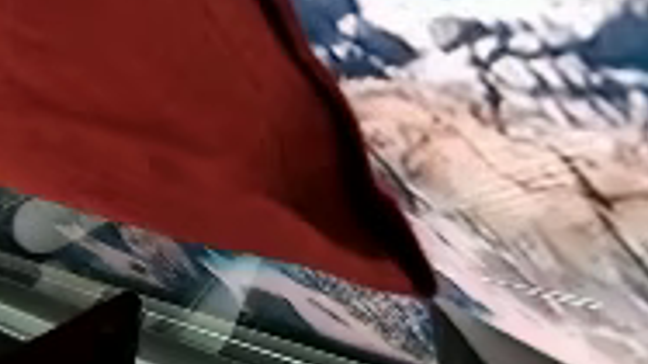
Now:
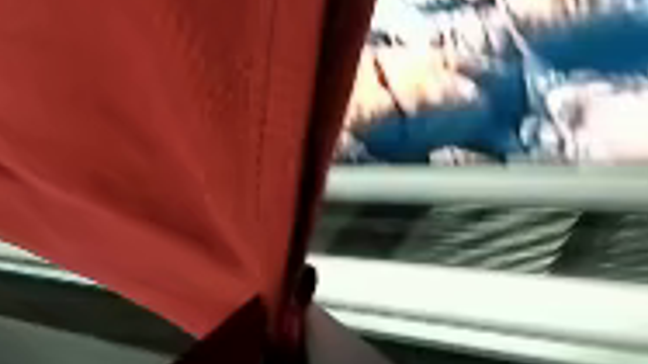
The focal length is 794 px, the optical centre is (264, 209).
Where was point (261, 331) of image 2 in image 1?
on the gripper
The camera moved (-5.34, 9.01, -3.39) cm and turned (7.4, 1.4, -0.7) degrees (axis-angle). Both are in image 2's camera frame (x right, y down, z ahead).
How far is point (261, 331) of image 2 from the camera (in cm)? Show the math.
Match in image 1: it moves with the camera, so can't triangulate
Estimated depth: about 14.3 cm
